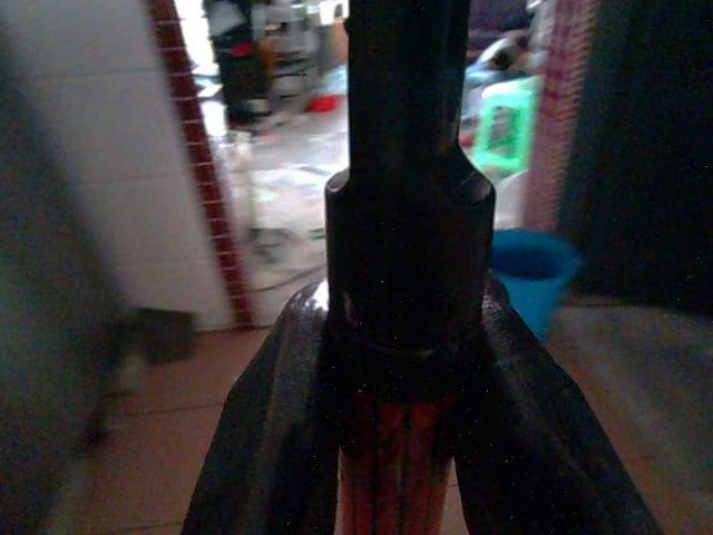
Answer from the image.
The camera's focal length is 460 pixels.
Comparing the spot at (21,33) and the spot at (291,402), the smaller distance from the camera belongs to the spot at (291,402).
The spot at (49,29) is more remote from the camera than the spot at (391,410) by 0.807 m.
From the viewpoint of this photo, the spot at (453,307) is 0.062 m away.
